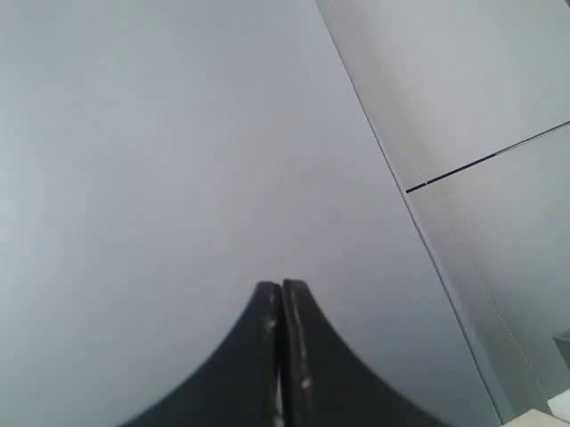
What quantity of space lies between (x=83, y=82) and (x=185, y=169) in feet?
0.743

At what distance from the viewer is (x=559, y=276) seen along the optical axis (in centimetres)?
84.6

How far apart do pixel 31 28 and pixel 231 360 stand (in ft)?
2.792

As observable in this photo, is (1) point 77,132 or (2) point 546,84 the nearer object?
(1) point 77,132

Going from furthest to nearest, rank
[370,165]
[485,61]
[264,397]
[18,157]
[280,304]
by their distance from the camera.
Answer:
[485,61] > [370,165] > [18,157] > [280,304] > [264,397]

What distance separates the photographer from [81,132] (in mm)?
729

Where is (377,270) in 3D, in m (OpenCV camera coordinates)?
(0.168, 0.136, 0.784)

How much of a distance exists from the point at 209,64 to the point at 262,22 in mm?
137

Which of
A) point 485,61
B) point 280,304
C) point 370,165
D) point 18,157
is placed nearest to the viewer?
point 280,304

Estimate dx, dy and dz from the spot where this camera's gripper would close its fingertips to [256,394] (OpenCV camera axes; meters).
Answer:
(-0.003, -0.001, -0.052)

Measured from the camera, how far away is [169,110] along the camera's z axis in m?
0.765

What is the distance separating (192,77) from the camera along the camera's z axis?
0.787 metres

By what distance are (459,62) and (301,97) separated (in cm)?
35.2

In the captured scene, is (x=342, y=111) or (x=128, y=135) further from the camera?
(x=342, y=111)

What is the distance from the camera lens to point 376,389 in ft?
0.233

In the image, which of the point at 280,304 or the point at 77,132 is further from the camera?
the point at 77,132

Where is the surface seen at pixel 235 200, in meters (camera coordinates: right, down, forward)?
(-0.082, 0.010, 0.752)

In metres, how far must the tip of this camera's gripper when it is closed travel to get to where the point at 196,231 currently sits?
0.626

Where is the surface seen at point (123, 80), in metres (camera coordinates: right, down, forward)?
(-0.276, -0.197, 0.762)

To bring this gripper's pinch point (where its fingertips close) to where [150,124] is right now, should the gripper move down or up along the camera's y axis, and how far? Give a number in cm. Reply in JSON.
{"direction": "up", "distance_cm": 15.1}

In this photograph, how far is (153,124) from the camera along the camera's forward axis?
29.70 inches

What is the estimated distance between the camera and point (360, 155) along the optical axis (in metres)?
0.826

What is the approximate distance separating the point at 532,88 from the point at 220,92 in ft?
2.005

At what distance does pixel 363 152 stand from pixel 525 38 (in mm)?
409

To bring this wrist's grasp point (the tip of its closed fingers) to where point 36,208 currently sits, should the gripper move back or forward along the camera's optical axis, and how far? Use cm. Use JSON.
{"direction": "forward", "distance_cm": 56.8}

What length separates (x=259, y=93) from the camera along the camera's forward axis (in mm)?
806

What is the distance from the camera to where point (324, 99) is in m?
0.835
